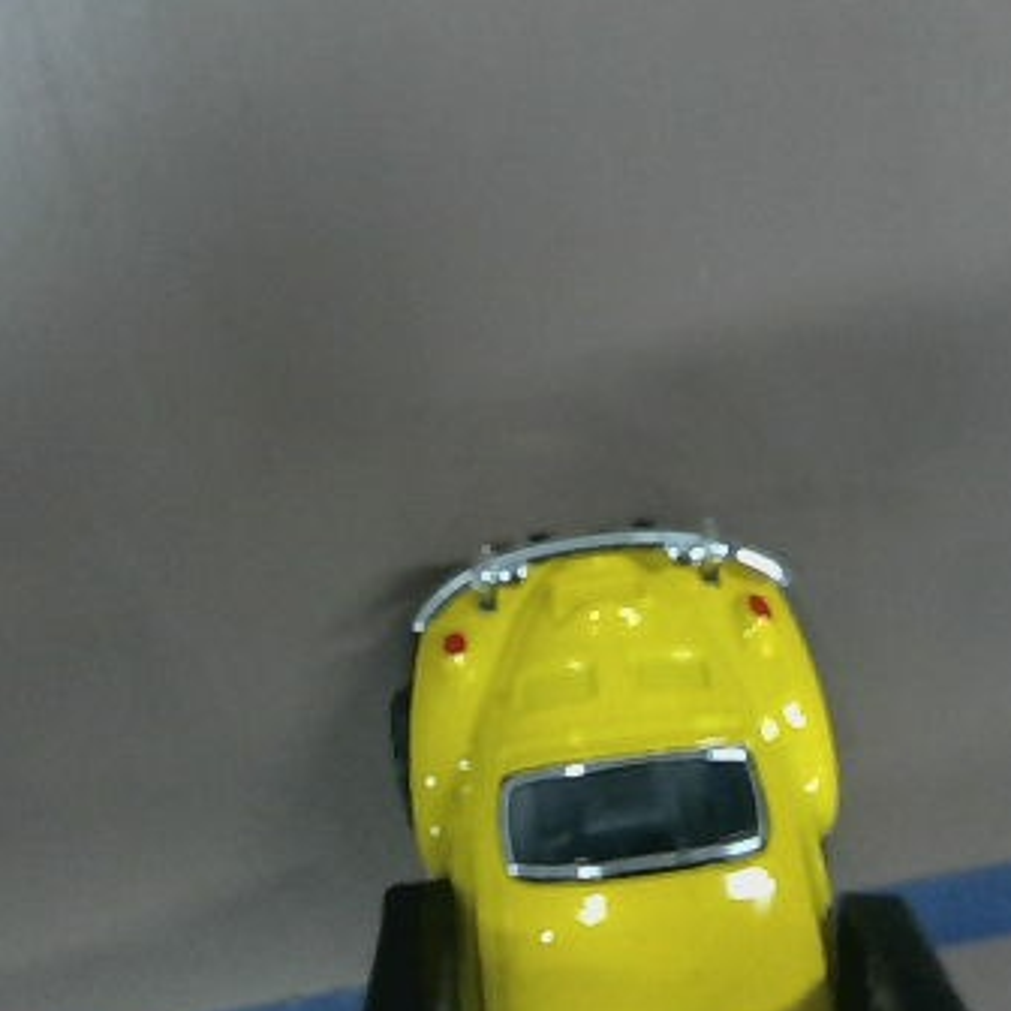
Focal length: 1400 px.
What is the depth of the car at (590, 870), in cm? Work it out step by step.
Physical size ~ 3.8 cm
Edge pixels: (442, 881), (823, 853)
Apparent size = sqrt((823 - 442)**2 + (881 - 853)**2) = 382 px
Depth = focal length * physical size / apparent size = 1400 * 3.8 / 382 = 13.9 cm
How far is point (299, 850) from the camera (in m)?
0.173
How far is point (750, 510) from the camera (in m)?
0.163
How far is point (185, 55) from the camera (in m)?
0.152
